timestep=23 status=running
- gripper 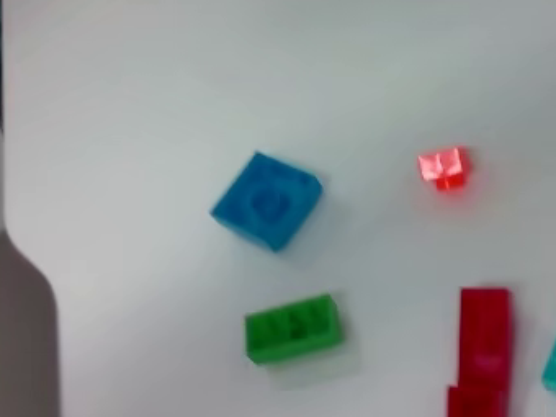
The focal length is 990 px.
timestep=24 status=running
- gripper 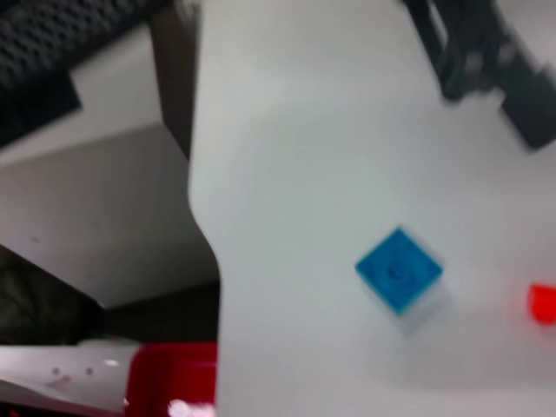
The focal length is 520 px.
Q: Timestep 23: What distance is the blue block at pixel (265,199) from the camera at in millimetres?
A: Roughly 372 mm from the viewpoint.
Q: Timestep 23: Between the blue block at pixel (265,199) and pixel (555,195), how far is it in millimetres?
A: ~107 mm
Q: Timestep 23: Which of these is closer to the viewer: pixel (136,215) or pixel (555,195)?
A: Going with pixel (555,195).
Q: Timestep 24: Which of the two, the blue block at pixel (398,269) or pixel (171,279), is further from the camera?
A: I'd go with pixel (171,279).
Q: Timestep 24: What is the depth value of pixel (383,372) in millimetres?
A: It's roughly 265 mm from the lens.
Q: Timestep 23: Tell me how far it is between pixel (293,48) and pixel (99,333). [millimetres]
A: ~143 mm
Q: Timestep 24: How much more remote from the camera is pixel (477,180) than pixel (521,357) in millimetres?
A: Roughly 39 mm farther from the camera.
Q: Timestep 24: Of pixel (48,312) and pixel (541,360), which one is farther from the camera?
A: Pixel (48,312) is deeper.
